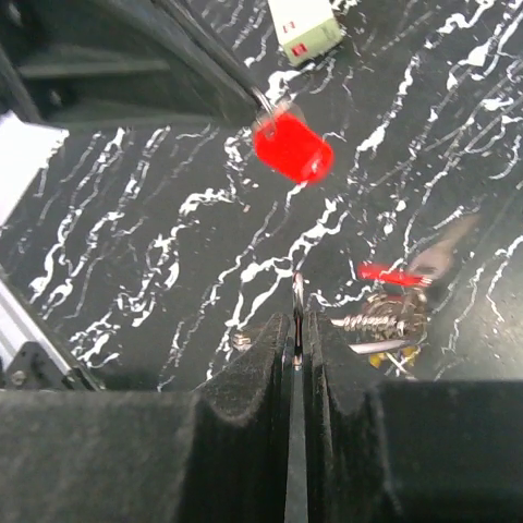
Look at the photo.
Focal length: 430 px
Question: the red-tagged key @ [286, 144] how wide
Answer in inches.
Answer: 0.8

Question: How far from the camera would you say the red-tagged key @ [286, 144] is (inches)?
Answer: 6.7

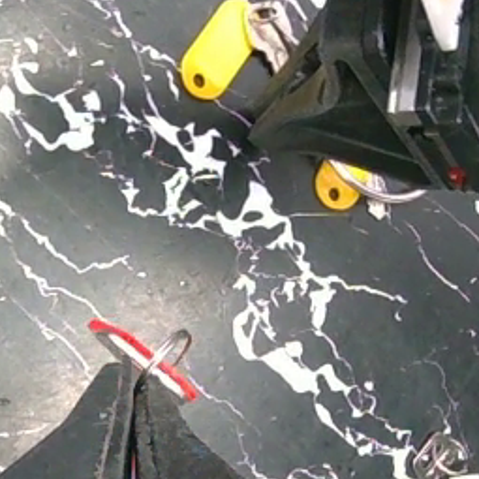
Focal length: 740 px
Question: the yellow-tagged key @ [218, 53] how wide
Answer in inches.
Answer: 0.8

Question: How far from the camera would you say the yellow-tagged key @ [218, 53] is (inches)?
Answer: 11.9

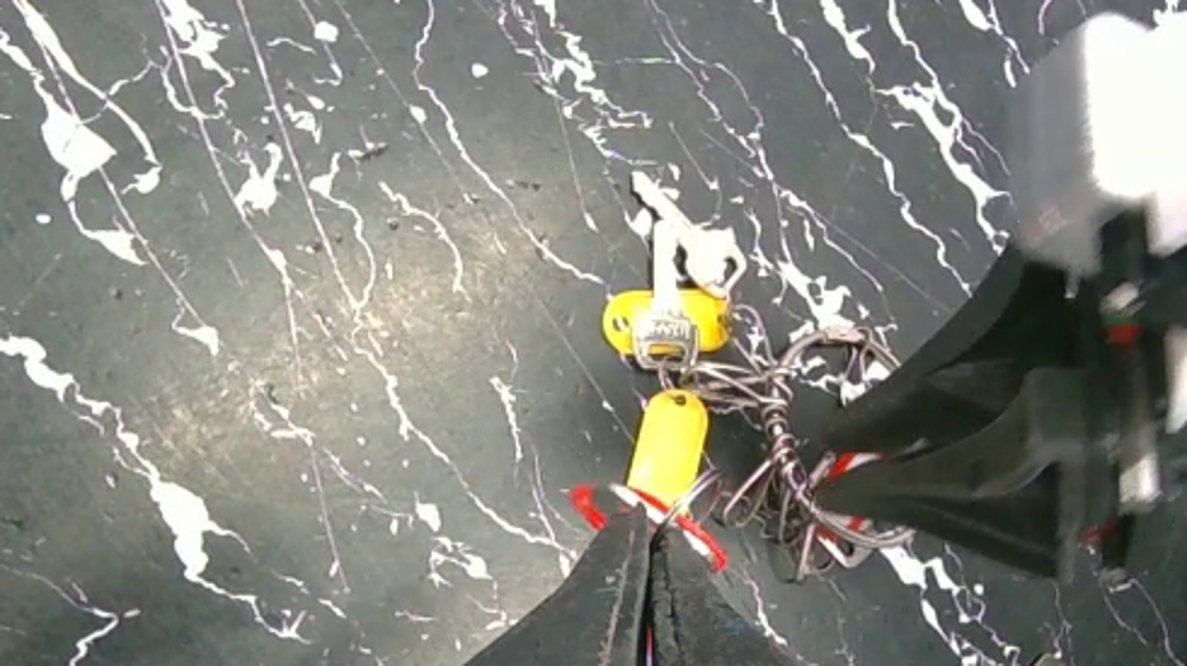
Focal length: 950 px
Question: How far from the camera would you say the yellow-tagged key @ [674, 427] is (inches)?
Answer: 12.8

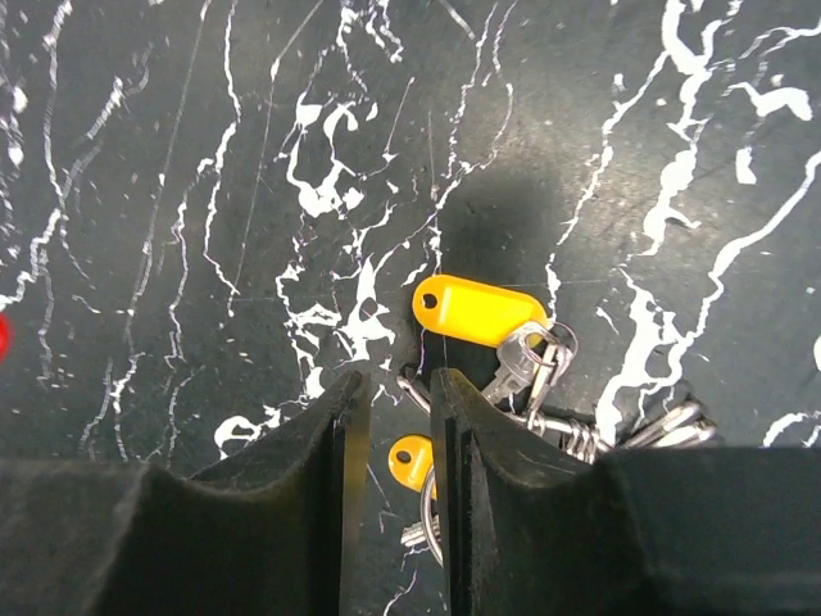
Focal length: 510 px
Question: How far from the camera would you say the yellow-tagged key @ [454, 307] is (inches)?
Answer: 7.2

